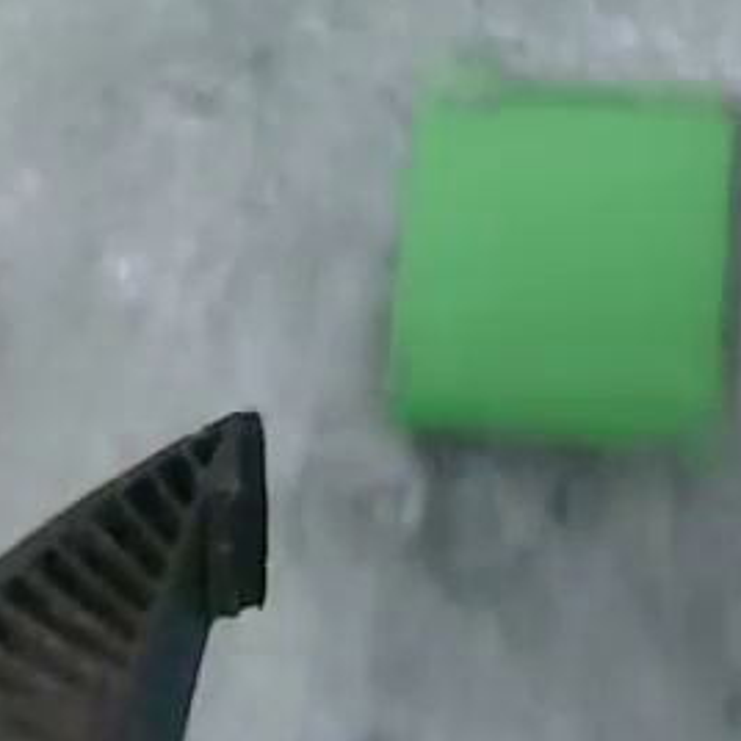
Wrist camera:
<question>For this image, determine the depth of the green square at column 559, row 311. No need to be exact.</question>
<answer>0.14 metres</answer>
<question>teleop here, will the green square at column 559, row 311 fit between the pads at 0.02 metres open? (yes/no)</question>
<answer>No</answer>
